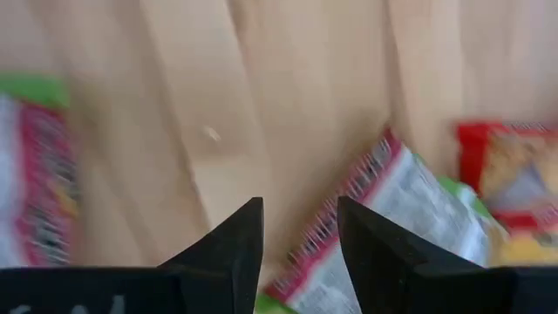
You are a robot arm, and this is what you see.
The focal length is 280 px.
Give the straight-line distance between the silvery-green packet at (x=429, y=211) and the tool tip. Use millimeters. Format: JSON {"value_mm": 99}
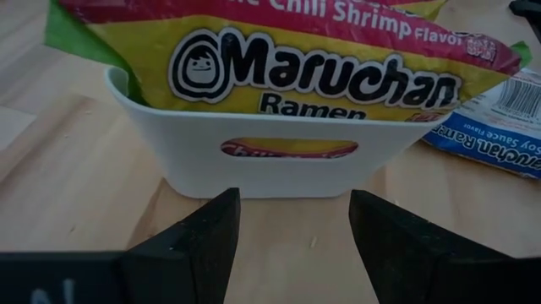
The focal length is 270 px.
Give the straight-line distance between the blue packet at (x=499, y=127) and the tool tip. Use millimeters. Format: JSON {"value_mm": 181}
